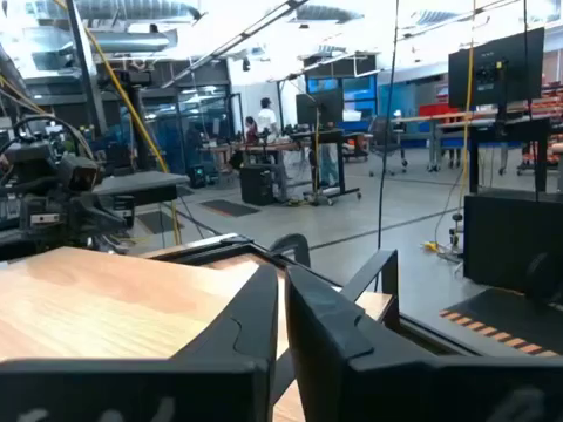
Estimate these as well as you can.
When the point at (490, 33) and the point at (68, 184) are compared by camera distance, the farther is the point at (490, 33).
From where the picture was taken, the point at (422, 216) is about 4.32 metres away.
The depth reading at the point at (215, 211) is 5.21 metres.
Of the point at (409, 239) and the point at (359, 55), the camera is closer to the point at (409, 239).
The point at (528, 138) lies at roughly 2.74 metres from the camera.
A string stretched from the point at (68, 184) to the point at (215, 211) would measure 4.72 metres.
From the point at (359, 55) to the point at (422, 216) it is 2.73 metres.
